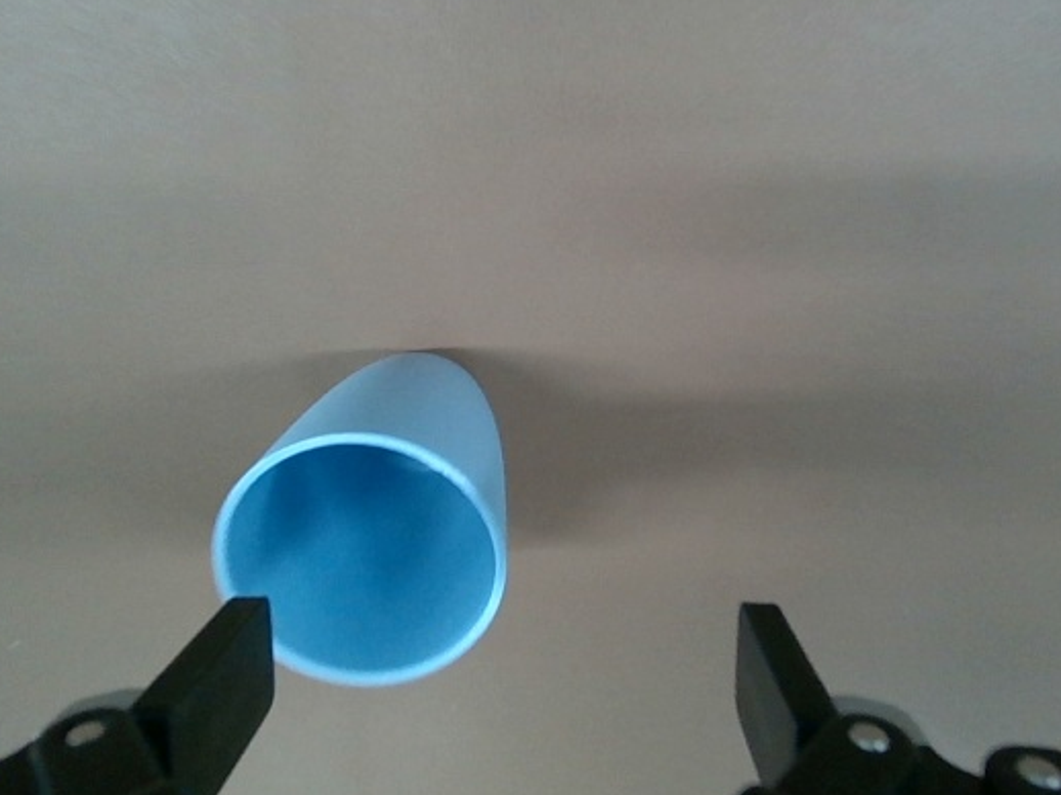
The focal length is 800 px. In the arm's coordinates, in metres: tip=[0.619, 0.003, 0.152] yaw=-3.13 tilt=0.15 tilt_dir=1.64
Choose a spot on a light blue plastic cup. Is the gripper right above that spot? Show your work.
Light blue plastic cup: pixel (365, 523)
Where the gripper would land: (528, 382)
Error right in the picture ≈ -0.059 m
Error up in the picture ≈ -0.040 m
Picture right, in the arm's axes = (cos(yaw), sin(yaw)) = (cos(-3.13), sin(-3.13)) = (-1.000, -0.012)
Picture up, in the arm's axes = (-sin(yaw), cos(yaw)) = (0.012, -1.000)
Move = error right × picture right + error up × picture up = -0.059 × (-1.000, -0.012) + (-0.040) × (0.012, -1.000) = (0.059, 0.041) m
New position = tip + move = (0.619, 0.003) + (0.059, 0.041) = (0.678, 0.044) m
Distance to move = √(0.059² + 0.041²) = 0.072 m
Lined up (within 0.02 m)? 0.072 ≥ 0.02, so no
